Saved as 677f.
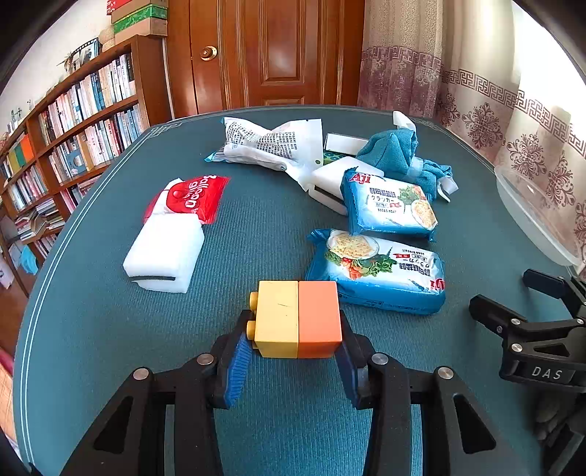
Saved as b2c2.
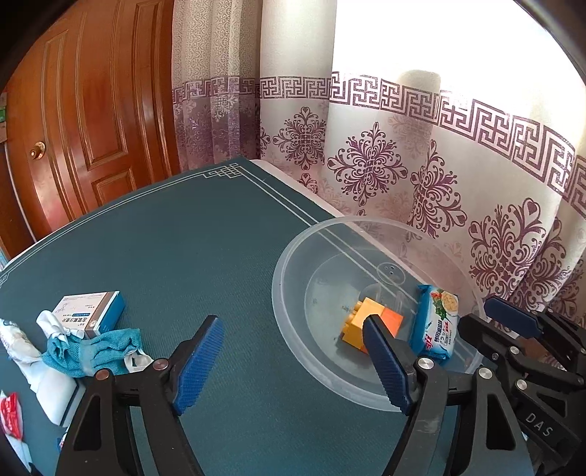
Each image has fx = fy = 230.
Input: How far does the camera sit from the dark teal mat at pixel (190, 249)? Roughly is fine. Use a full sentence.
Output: In this image, the depth of the dark teal mat at pixel (190, 249) is roughly 26 cm.
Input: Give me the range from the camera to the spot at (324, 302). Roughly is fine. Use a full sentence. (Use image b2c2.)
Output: The depth at the spot at (324, 302) is 22 cm.
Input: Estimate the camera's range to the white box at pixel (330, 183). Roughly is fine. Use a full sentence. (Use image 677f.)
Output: The camera is separated from the white box at pixel (330, 183) by 18 cm.
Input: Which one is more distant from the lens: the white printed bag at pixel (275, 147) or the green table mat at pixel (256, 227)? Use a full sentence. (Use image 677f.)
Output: Of the white printed bag at pixel (275, 147) and the green table mat at pixel (256, 227), the camera is farther from the white printed bag.
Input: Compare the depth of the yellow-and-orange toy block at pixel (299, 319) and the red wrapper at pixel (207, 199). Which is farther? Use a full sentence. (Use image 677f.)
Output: Out of the yellow-and-orange toy block at pixel (299, 319) and the red wrapper at pixel (207, 199), the one further from the camera is the red wrapper.
